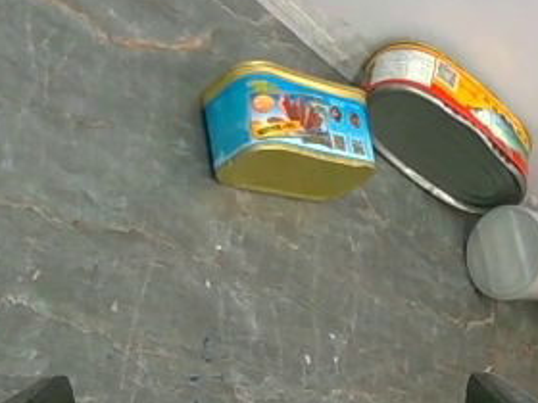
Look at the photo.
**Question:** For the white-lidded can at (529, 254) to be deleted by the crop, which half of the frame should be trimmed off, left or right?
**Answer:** right

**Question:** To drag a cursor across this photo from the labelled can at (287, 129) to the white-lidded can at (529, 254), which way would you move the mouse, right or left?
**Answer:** right

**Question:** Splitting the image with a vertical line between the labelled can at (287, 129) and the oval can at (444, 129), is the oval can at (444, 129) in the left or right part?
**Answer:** right

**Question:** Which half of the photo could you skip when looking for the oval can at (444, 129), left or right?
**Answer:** left

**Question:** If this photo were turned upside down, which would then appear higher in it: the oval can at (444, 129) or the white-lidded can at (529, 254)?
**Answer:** the white-lidded can

